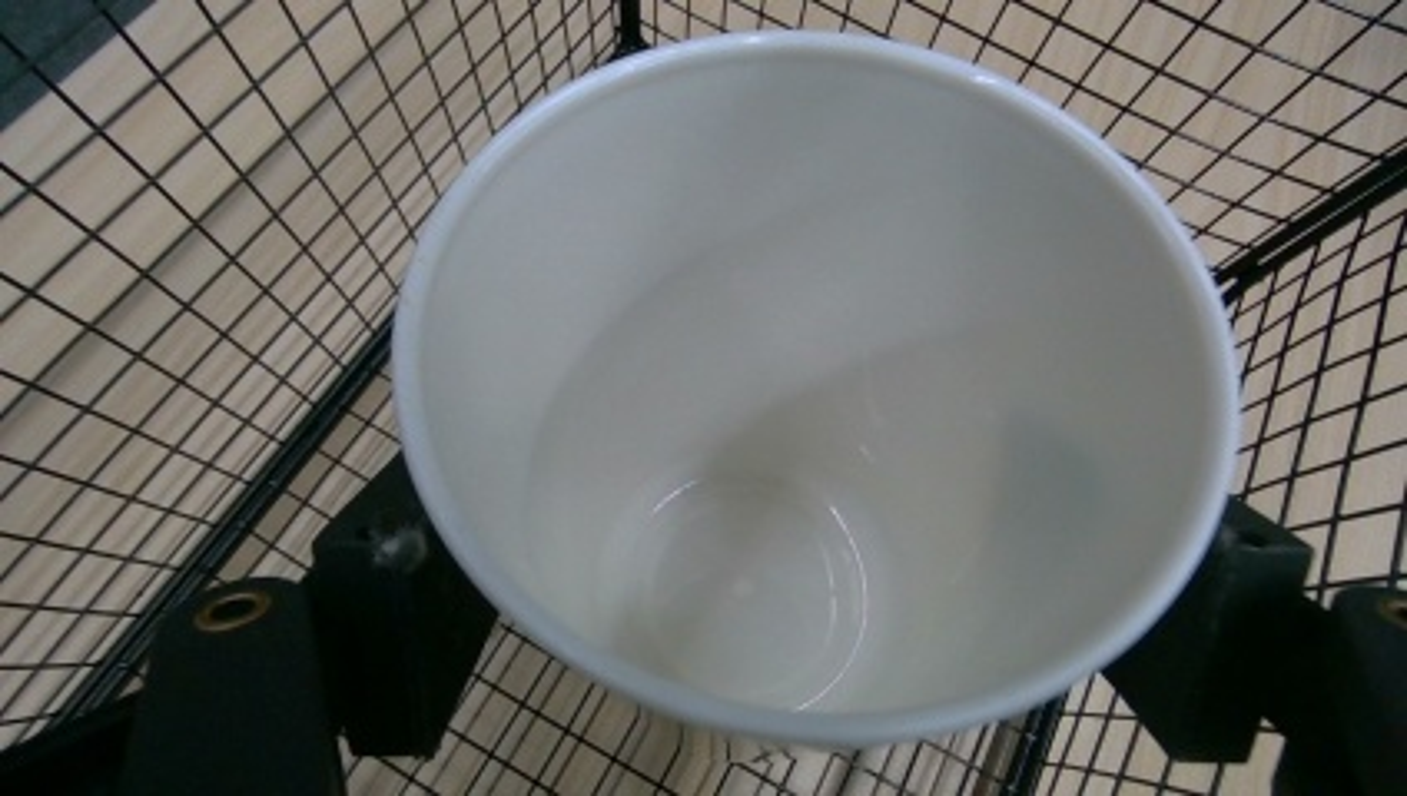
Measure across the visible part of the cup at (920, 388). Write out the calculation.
Real size ≈ 6.1 cm
Opposite edges: (393, 388), (1236, 388)
Apparent size = 1236 - 393 = 843 px
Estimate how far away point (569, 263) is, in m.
0.074
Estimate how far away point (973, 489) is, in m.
0.086
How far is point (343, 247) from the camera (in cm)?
21.7
